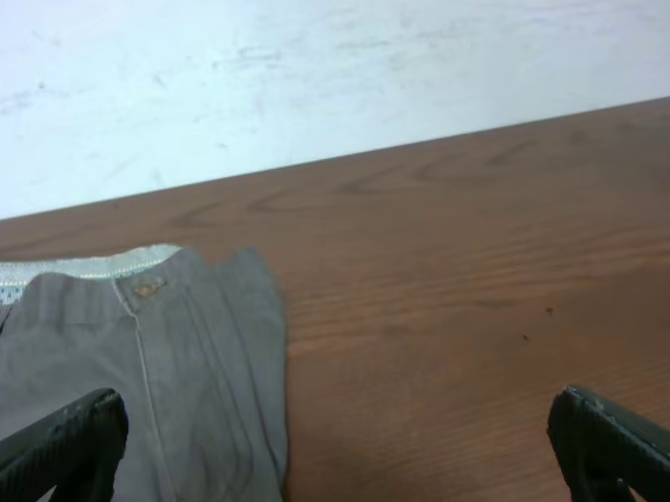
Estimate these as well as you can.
What's the depth to the surface at (444,417)? [millimetres] Roughly is fine.

281 mm.

What's the depth to the surface at (277,195)? [millimetres] Roughly is fine.

553 mm.

What's the depth to the surface at (634,414)? [millimetres] Roughly is fine.

77 mm.

